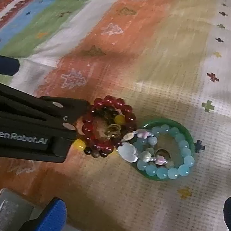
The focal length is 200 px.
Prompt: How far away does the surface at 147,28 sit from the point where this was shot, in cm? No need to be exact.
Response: 34

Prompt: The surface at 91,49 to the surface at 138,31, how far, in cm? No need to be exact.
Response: 9

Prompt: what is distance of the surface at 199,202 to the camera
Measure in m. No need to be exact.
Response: 0.18

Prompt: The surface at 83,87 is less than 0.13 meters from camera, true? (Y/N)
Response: N

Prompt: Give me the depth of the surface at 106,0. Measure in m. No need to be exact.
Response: 0.41

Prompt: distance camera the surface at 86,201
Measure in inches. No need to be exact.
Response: 8

